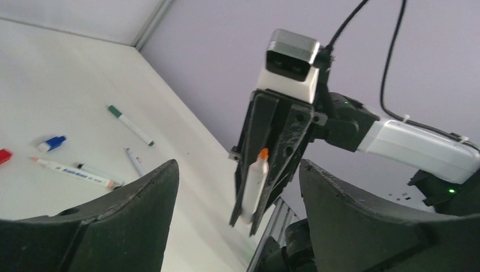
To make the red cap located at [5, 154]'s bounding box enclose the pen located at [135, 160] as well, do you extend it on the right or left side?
right
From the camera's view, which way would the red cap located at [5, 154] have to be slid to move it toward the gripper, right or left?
right
